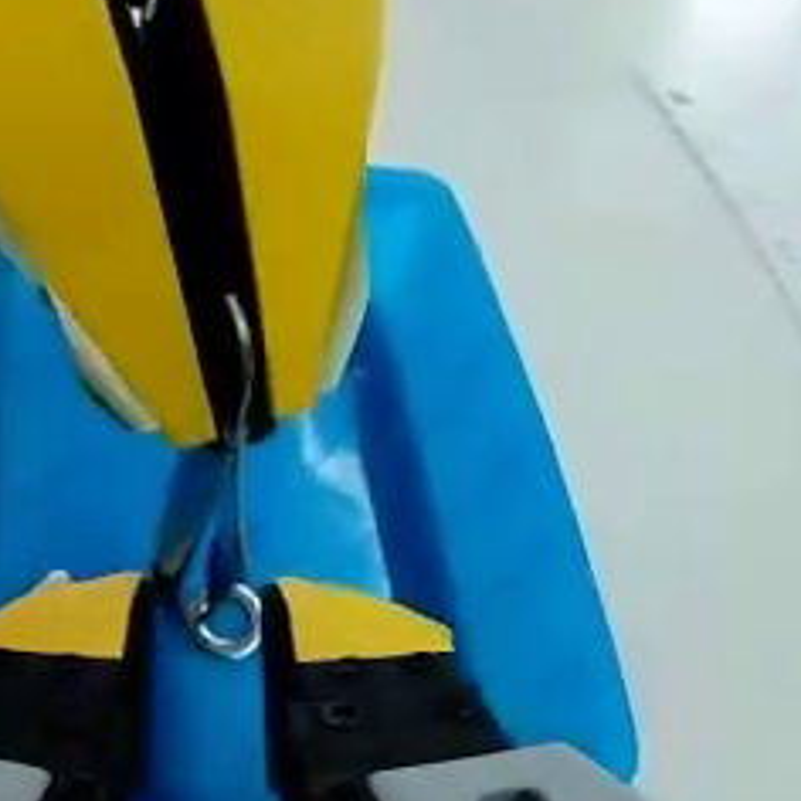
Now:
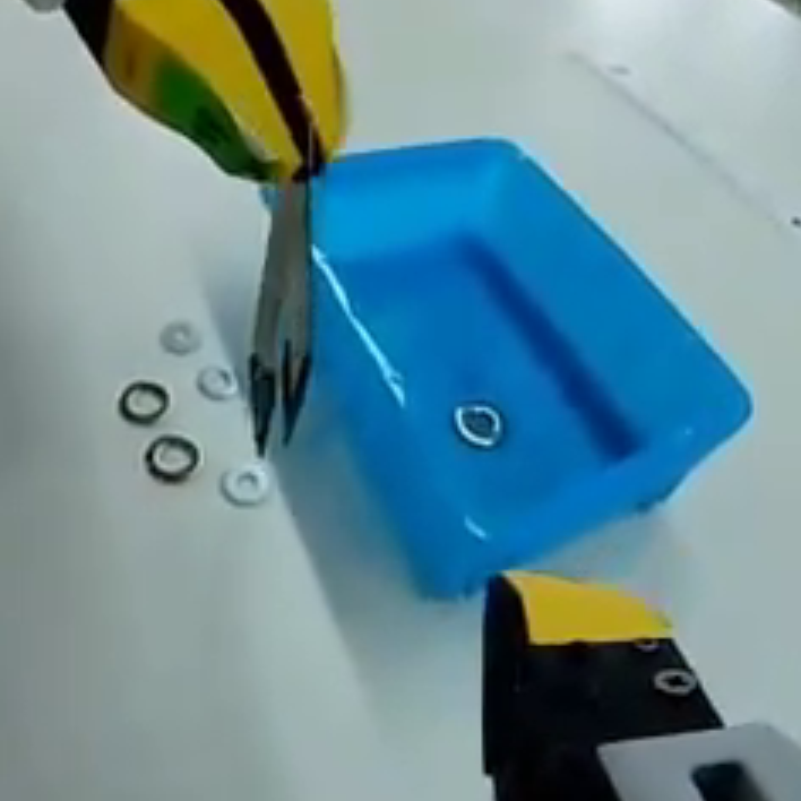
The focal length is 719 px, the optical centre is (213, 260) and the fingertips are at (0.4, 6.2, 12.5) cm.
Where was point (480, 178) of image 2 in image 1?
[393, 227]
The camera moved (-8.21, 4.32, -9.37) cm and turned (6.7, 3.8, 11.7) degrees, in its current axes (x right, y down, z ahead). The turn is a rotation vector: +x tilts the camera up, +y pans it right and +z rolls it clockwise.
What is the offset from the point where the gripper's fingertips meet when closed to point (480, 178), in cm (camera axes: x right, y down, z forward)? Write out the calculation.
Match in image 1: (393, 227)
Lens distortion: too large to triangulate
Depth: about 30.5 cm
Right of the camera: about 12.0 cm
Down from the camera: about -3.7 cm
From the fingertips = (right, down, depth) - fingertips = (12.0, -3.7, 30.5) - (0.4, 6.2, 12.5) = (11.6, -9.9, 18.0) cm
Between the fingers? no
